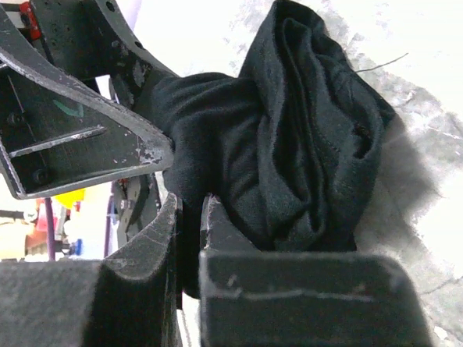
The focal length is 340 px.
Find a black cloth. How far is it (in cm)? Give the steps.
Location: (274, 130)
Edge pixels: (171, 166), (388, 104)
Span in pixels = √((388 - 171)² + (166 - 104)²) = 226 px
Physical span ≈ 8.3 cm
Depth = focal length · physical span / span in pixels = 340 · 8.3 / 226 = 12.5 cm
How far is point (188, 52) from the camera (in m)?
0.294
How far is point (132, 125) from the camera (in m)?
0.146
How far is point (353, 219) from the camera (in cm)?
10.2
